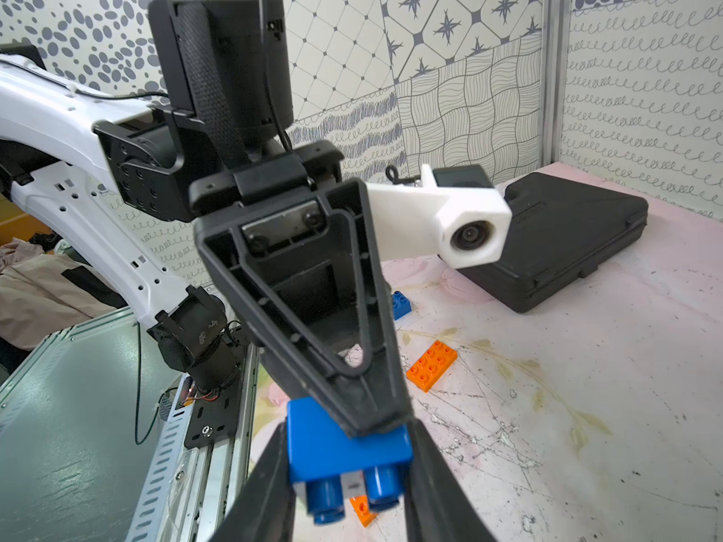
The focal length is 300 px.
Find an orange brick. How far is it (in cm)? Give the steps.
Position in the image: (426, 371)
Endpoints: (415, 383), (447, 346)
Size in pixels = √((447 − 415)² + (383 − 346)²) = 49 px
True size ≈ 6.4 cm
Distance = focal length × true size ÷ size in pixels = 300 × 6.4 ÷ 49 = 39.2 cm
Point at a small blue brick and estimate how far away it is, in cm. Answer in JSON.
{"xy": [405, 309], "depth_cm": 47.1}
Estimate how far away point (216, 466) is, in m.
0.374
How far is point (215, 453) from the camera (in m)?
0.387
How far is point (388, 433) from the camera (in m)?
0.079
